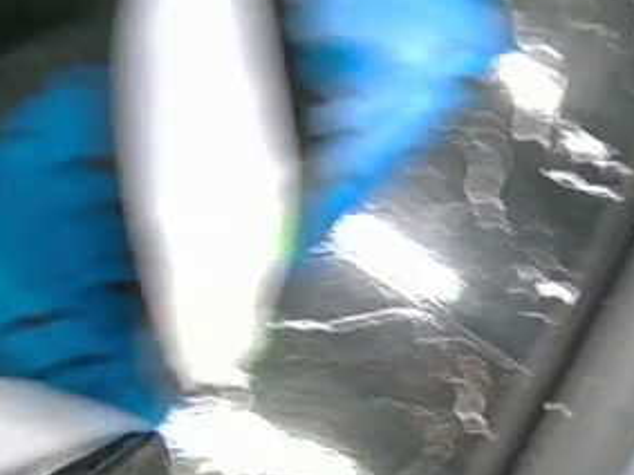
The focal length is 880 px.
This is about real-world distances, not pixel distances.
point-to-point distance the spot at pixel column 549, row 281–the spot at pixel column 202, row 449: 154 millimeters
point-to-point distance the spot at pixel column 444, row 281–the spot at pixel column 619, row 10: 110 millimeters
point-to-point distance the spot at pixel column 482, row 464–the spot at pixel column 254, row 440: 129 millimeters
the spot at pixel column 444, row 281 observed depth: 279 millimeters
the spot at pixel column 68, row 209 vs the spot at pixel column 254, row 440 farther: the spot at pixel column 254, row 440
estimated depth of the spot at pixel column 619, row 10: 293 millimeters
